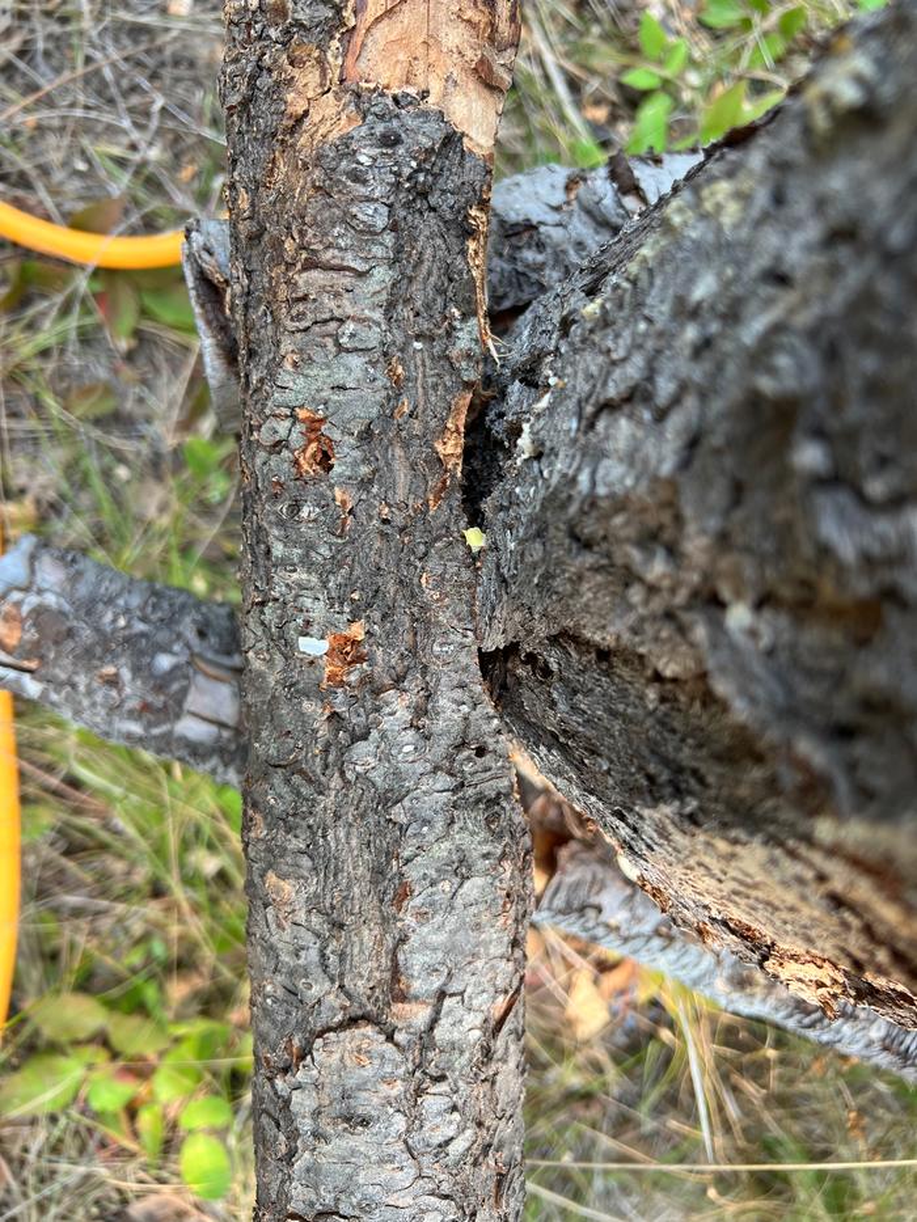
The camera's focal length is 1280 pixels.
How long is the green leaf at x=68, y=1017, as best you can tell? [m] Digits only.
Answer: 0.053
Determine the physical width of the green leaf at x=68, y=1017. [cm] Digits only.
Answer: 3.4
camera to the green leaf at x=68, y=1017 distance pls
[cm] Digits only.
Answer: 86.5
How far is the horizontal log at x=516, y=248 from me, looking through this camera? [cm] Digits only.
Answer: 60.8
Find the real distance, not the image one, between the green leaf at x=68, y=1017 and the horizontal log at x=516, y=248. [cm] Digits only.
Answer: 59.4
